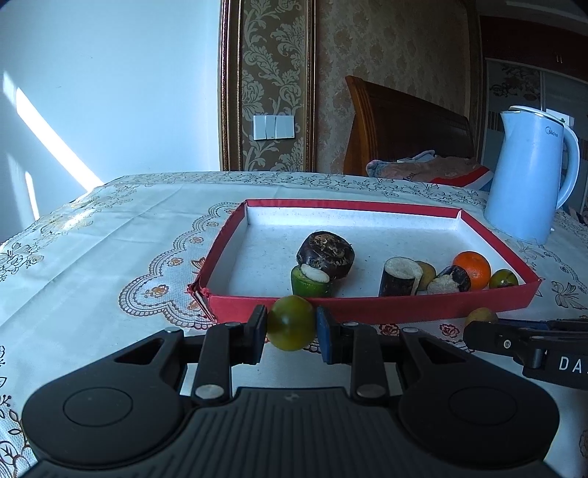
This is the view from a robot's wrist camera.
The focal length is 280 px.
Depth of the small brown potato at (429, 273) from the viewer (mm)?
221

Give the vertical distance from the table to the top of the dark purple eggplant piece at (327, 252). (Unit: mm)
57

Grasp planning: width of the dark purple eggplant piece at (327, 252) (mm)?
40

